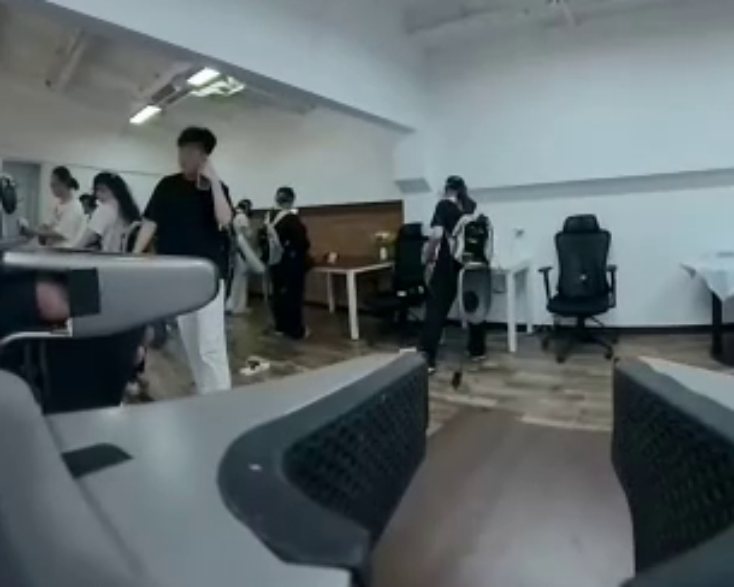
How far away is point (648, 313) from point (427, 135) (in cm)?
302.4

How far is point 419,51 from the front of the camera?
3598 millimetres

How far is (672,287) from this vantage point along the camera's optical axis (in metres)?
2.569

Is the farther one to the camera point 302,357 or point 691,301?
point 302,357

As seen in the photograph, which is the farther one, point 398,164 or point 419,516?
point 398,164

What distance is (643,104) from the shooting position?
2.304 metres

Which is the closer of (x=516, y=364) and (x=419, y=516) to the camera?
(x=419, y=516)

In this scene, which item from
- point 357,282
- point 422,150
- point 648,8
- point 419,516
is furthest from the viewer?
point 357,282

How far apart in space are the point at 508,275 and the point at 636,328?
1369mm

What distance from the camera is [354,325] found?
417.3cm

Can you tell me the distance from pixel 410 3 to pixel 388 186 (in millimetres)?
2150

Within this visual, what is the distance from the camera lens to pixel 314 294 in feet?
19.100

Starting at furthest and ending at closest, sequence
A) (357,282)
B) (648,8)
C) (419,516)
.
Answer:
(357,282)
(648,8)
(419,516)

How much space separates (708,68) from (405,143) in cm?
328.4

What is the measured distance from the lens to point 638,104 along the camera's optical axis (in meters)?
2.336

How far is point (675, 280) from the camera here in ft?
8.340

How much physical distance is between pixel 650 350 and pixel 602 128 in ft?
6.883

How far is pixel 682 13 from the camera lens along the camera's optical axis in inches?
69.95

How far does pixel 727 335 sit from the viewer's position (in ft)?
7.343

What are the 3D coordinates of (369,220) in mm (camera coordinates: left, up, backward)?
(-8, 911, -4736)

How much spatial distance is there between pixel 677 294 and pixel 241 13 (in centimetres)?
421.3

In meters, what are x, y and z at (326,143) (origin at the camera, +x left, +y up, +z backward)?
(0.662, 2.040, -5.060)

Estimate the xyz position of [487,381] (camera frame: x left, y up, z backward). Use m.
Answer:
(-0.849, -0.686, -2.724)
